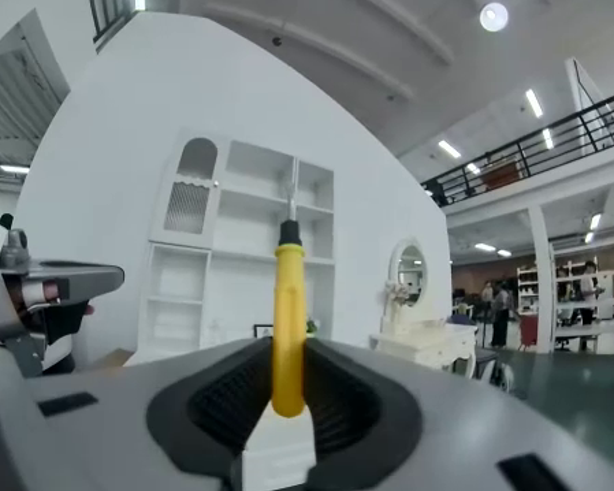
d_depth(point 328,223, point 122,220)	0.44 meters
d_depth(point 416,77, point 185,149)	3.01 meters
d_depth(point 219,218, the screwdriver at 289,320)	1.05 meters
